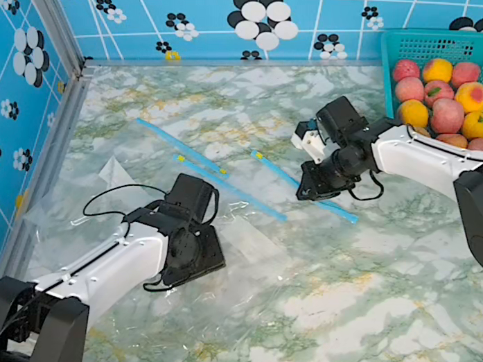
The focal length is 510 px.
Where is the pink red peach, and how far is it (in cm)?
(448, 114), 104.8 cm
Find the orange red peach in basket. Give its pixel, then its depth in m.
(472, 96), 1.081 m
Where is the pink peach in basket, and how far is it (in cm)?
(407, 89), 110.6 cm
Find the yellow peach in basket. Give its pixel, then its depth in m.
(439, 69), 1.142 m
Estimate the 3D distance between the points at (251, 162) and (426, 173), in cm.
46.2
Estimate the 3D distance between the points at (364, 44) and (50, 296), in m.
0.93
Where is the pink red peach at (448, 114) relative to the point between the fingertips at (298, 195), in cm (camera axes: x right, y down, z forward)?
30.9, -15.6, 6.2
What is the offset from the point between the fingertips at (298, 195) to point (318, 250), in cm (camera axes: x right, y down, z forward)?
3.5, 9.0, -5.7
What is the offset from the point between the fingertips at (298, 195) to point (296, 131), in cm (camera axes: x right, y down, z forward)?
-0.4, -12.6, -2.4
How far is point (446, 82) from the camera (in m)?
1.14
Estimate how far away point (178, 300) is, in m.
0.86
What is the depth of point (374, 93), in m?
1.16
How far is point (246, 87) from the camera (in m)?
1.19
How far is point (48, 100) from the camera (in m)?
1.17
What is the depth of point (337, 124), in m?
0.85
